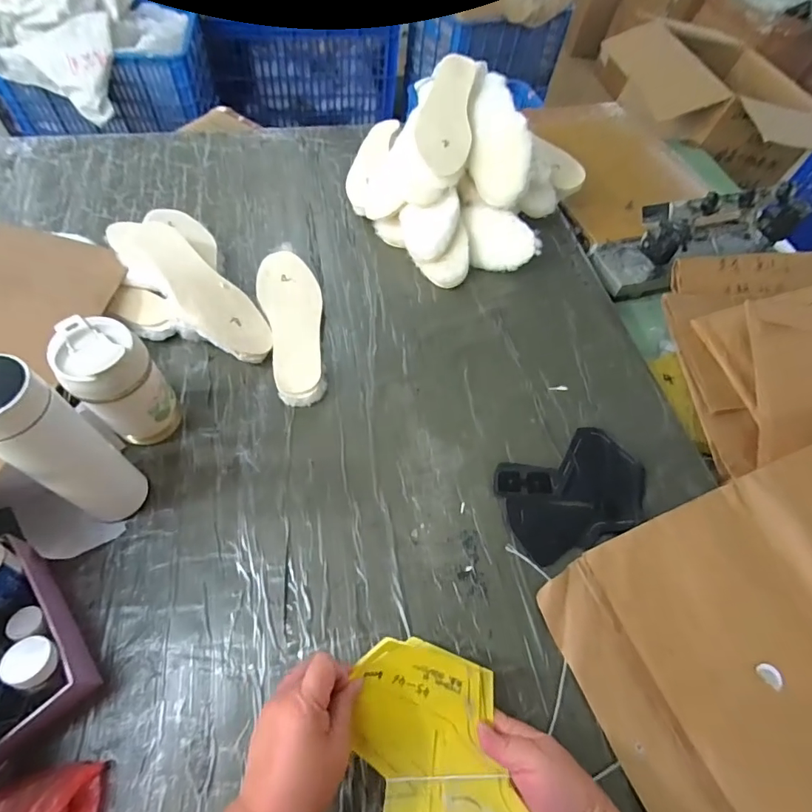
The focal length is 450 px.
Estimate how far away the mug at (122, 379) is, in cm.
52.3
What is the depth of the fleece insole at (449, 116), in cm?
73.2
